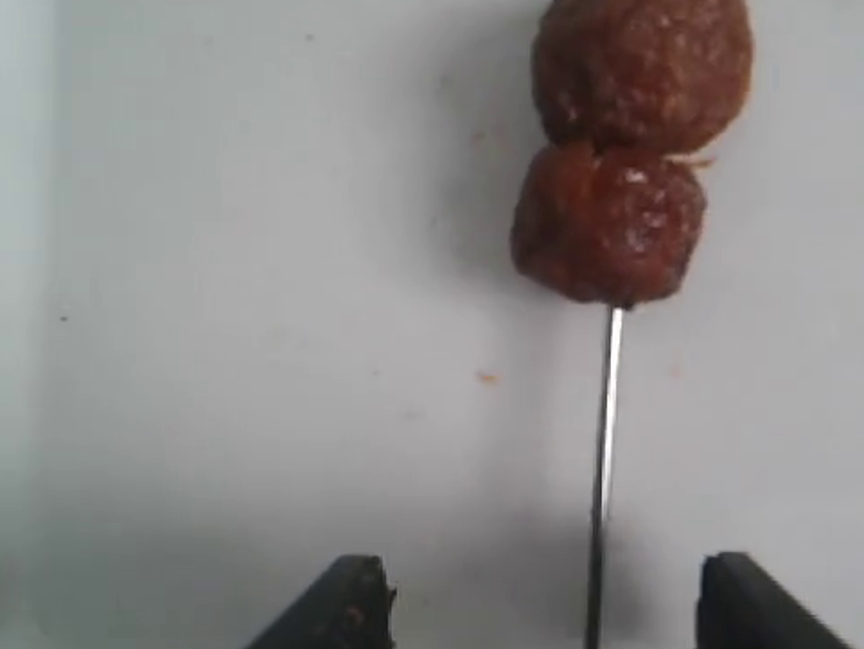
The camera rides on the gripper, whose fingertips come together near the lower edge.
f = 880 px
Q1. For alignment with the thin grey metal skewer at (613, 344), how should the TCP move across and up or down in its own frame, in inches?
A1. right: 0.4 inches; up: 1.2 inches

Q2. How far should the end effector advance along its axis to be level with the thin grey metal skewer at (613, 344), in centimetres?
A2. 2.9 centimetres

